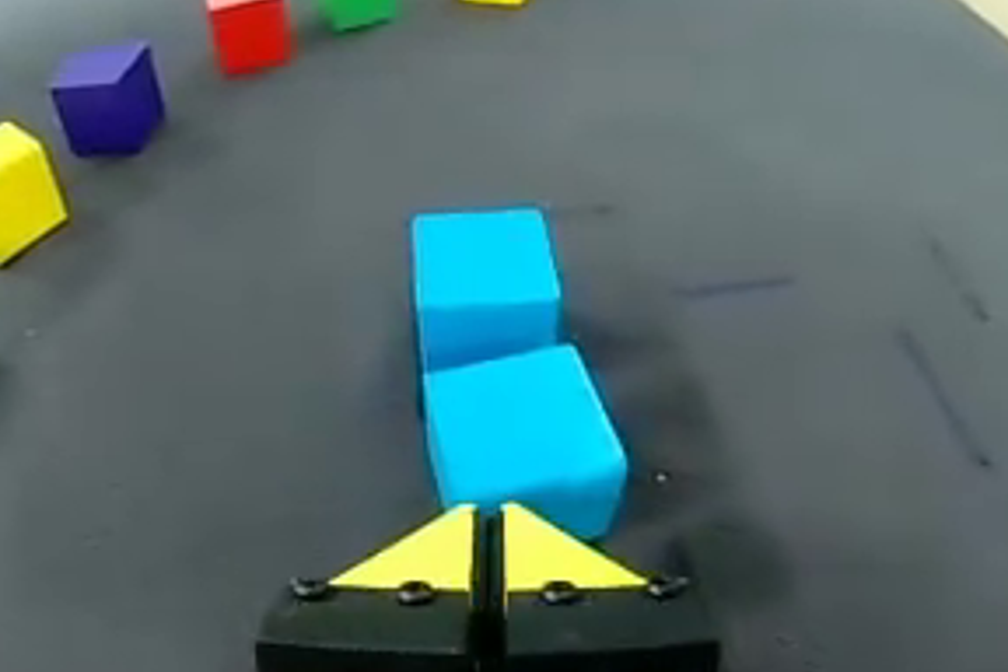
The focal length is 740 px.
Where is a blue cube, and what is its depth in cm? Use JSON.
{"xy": [519, 428], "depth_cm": 12.6}
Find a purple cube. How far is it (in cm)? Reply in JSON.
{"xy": [110, 96], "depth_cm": 22.3}
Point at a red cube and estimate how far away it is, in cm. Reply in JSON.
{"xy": [250, 8], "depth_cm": 27.0}
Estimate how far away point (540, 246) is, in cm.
16.2
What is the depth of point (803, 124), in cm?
26.4
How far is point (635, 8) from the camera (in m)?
0.34
